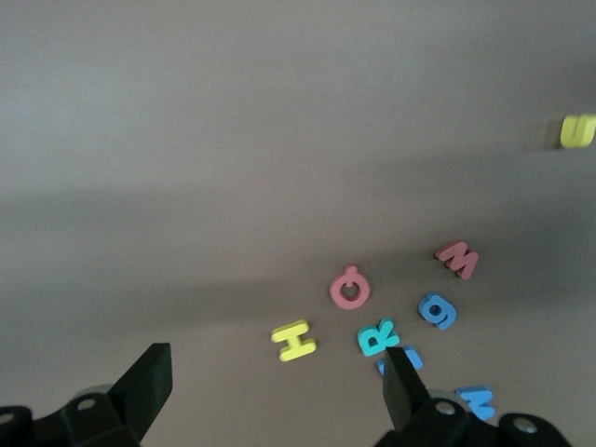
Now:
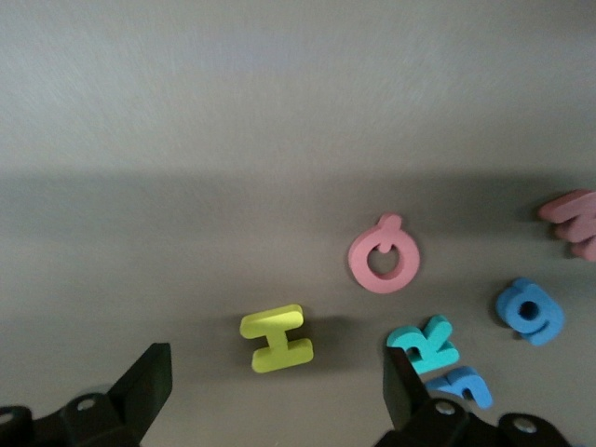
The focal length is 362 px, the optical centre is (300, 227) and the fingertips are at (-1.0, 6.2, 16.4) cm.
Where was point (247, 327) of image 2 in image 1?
[275, 335]
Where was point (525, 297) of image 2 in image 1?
[432, 303]
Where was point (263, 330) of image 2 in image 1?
[284, 336]
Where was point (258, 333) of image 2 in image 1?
[282, 338]
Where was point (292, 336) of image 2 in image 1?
[302, 338]
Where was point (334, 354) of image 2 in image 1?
[327, 346]
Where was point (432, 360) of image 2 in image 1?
[384, 344]
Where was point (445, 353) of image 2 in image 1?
[391, 339]
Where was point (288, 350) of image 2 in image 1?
[300, 346]
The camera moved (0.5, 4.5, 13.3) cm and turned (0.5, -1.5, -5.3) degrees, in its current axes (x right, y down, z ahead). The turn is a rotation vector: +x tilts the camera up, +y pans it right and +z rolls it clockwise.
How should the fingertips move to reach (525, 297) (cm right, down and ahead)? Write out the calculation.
Same point in image 1: (432, 303)
Lens distortion: small
Without the rotation = (432, 303) rotated by (-0.5, 1.5, 5.3) degrees = (435, 320)
Shift in x = 435 − 525 = -90 px
Pixels from centre = 435 − 300 = 135 px
Depth = (focal length × move right − pixels from centre × move ahead) / shift = (362 × 0.5 − 135 × 13.3) / (-90) = (181 − 1795.5) / (-90) = -1614.5 / (-90) = 17.9 cm
Right of the camera = (x − centre x) × depth / focal length = (525 − 300) × 17.9 / 362 = 11.1 cm
Down from the camera = (y − centre y) × depth / focal length = (297 − 227) × 17.9 / 362 = 3.5 cm
From the fingertips = (right, down, depth) − fingertips = (11.1, 3.5, 17.9) − (-1.0, 6.2, 16.4) = (12.1, -2.7, 1.5) cm
Between the fingers? no
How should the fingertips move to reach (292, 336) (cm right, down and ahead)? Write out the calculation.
Same point in image 1: (302, 338)
Lens distortion: small
Without the rotation = (302, 338) rotated by (-0.5, 1.5, 5.3) degrees = (301, 342)
Shift in x = 301 − 292 = 9 px, too small to triangulate
Depth by eye ≈ 18.7 cm
Right of the camera = (x − centre x) × depth / focal length = (292 − 300) × 18.7 / 362 = -0.4 cm
Down from the camera = (y − centre y) × depth / focal length = (336 − 227) × 18.7 / 362 = 5.6 cm
From the fingertips = (right, down, depth) − fingertips = (-0.4, 5.6, 18.7) − (-1.0, 6.2, 16.4) = (0.6, -0.6, 2.3) cm
Between the fingers? no
